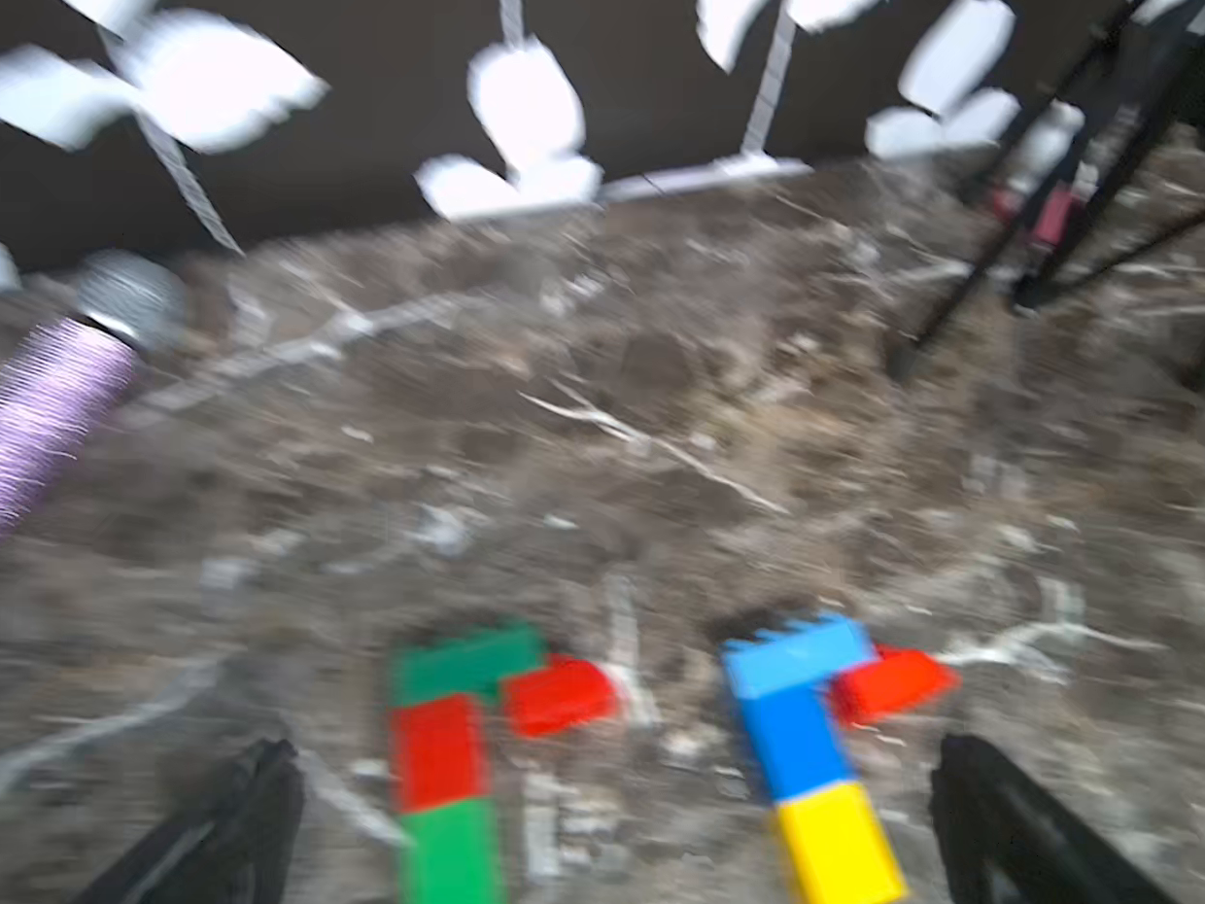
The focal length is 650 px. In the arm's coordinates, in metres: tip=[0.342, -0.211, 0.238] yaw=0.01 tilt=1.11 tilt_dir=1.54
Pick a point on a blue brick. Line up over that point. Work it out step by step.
Blue brick: pixel (786, 717)
Where the gripper would land: (569, 862)
Error right in the image ≈ 0.093 m
Error up in the image ≈ 0.048 m
Image right, in the arm's axes = (cos(yaw), sin(yaw)) = (cos(0.01), sin(0.01)) = (1.000, 0.010)
Image up, in the arm's axes = (-sin(yaw), cos(yaw)) = (-0.010, 1.000)
Move = error right × image right + error up × image up = 0.093 × (1.000, 0.010) + 0.048 × (-0.010, 1.000) = (0.093, 0.049) m
New position = tip + move = (0.342, -0.211) + (0.093, 0.049) = (0.435, -0.162) m
Length of the move = √(0.093² + 0.049²) = 0.105 m
Already lined up (within 0.02 m)? 0.105 ≥ 0.02, so no
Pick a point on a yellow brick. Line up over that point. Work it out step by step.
Yellow brick: pixel (850, 880)
Where the gripper would land: (569, 862)
Error right in the image ≈ 0.109 m
Error up in the image ≈ -0.007 m
Image right, in the arm's axes = (cos(yaw), sin(yaw)) = (cos(0.01), sin(0.01)) = (1.000, 0.010)
Image up, in the arm's axes = (-sin(yaw), cos(yaw)) = (-0.010, 1.000)
Move = error right × image right + error up × image up = 0.109 × (1.000, 0.010) + (-0.007) × (-0.010, 1.000) = (0.109, -0.006) m
New position = tip + move = (0.342, -0.211) + (0.109, -0.006) = (0.451, -0.217) m
Length of the move = √(0.109² + (-0.006)²) = 0.109 m
Already lined up (within 0.02 m)? 0.109 ≥ 0.02, so no
